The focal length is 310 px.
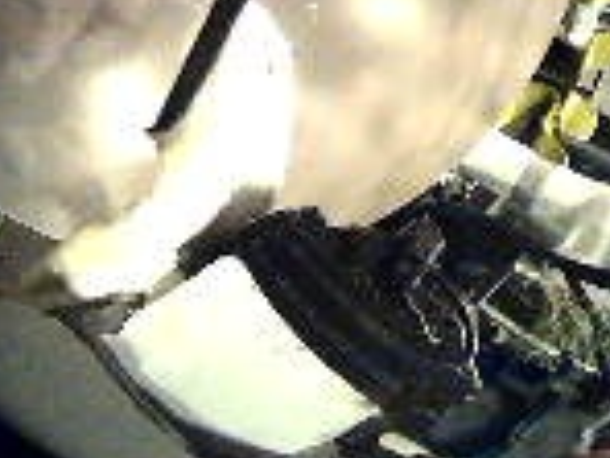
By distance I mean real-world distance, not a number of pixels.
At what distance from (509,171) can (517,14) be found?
0.279 m

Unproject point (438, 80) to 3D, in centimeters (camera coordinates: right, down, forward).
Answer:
(11.8, -11.6, 24.4)

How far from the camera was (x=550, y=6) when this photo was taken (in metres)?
0.290

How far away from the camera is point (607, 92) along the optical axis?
258.4cm

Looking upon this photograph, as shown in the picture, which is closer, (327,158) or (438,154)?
(327,158)

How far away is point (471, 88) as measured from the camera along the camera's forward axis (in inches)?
11.53

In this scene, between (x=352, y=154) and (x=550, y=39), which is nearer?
(x=352, y=154)

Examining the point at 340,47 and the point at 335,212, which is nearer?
the point at 340,47

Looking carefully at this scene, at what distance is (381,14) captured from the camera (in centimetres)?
15.6

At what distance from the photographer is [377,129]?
24.5 centimetres

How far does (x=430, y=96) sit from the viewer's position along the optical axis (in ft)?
0.835

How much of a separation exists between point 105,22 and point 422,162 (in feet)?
1.036

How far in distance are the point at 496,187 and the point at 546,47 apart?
9.82 inches

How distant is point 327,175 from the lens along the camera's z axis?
0.254 meters

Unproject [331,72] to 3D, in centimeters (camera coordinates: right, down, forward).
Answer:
(1.5, -8.9, 17.4)

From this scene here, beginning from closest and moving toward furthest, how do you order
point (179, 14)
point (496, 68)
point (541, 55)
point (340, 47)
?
point (179, 14)
point (340, 47)
point (496, 68)
point (541, 55)

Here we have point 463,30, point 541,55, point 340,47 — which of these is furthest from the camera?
point 541,55

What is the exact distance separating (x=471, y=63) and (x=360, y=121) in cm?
14.4

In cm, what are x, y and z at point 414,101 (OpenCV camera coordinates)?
(9.1, -9.8, 24.4)

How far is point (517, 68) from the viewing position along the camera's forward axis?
338 millimetres

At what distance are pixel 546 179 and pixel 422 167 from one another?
25.8 cm

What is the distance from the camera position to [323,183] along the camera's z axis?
10.26 inches

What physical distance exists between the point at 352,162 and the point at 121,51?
0.617ft
